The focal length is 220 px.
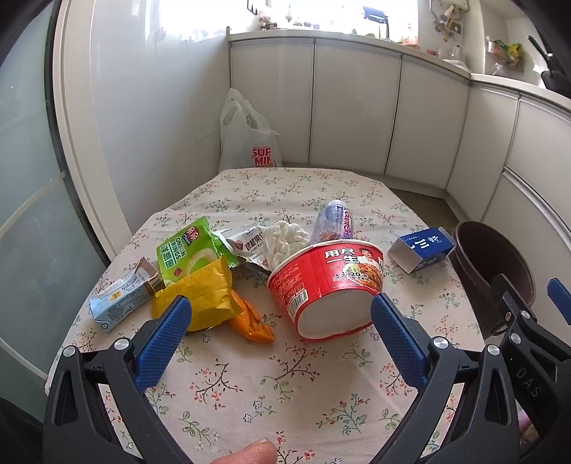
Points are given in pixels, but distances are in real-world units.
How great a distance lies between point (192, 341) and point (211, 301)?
60 millimetres

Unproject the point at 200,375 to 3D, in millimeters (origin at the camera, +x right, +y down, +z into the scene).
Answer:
(-89, 151, 193)

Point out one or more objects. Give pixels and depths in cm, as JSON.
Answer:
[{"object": "blue box", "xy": [421, 250], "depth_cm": 28.7}, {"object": "red noodle cup", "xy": [327, 286], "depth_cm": 19.1}]

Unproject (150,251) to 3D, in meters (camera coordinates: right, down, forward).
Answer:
(-0.232, 0.027, 0.339)

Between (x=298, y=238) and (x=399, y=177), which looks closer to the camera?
(x=298, y=238)

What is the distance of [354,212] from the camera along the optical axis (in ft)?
1.433

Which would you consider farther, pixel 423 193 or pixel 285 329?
pixel 423 193

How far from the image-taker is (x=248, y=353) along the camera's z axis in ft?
0.719

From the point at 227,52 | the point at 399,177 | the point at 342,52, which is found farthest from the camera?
the point at 399,177

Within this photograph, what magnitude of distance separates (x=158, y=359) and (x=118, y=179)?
53.7cm

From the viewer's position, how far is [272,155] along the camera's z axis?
0.945 meters

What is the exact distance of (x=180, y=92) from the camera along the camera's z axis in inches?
22.39

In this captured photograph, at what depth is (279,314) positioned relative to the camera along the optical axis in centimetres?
26.0

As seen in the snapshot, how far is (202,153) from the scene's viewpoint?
80.2 centimetres

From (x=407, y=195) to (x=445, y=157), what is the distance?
320 mm

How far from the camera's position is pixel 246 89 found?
883mm

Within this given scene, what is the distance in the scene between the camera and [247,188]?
51.2cm

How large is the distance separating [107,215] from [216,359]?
0.313 meters
